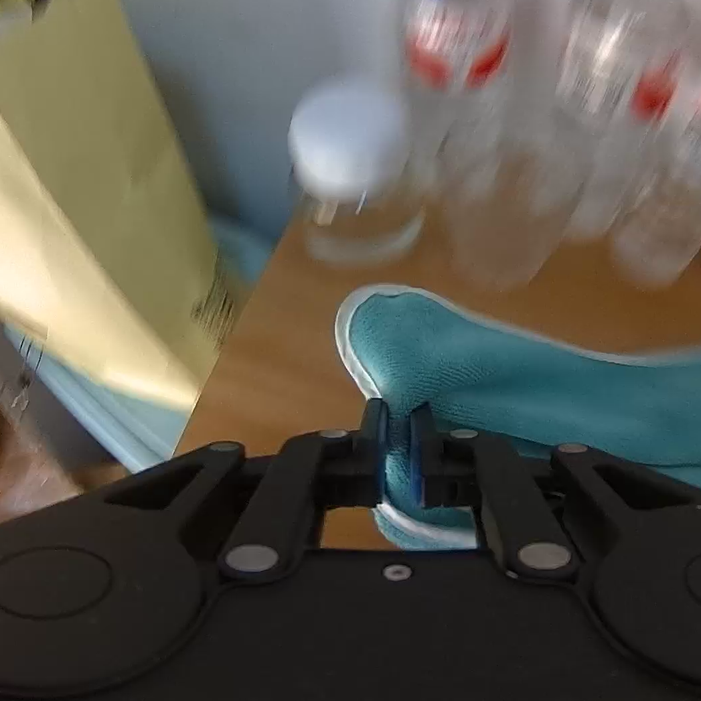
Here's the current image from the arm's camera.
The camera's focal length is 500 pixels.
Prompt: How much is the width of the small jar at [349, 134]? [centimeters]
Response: 5.7 cm

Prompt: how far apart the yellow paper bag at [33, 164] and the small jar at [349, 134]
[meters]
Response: 0.150 m

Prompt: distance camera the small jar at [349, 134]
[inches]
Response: 8.9 in

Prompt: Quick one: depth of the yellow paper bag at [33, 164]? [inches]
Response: 6.8 in

